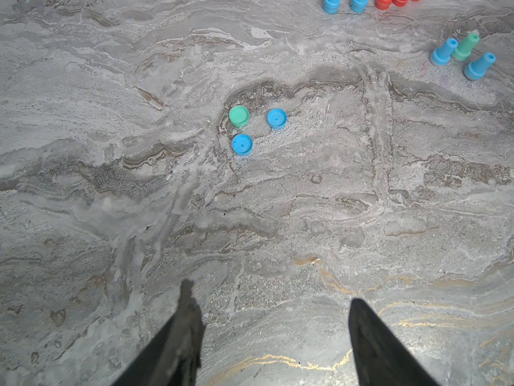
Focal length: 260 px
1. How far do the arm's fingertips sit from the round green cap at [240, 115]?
0.274 m
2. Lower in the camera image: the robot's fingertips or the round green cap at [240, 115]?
the robot's fingertips
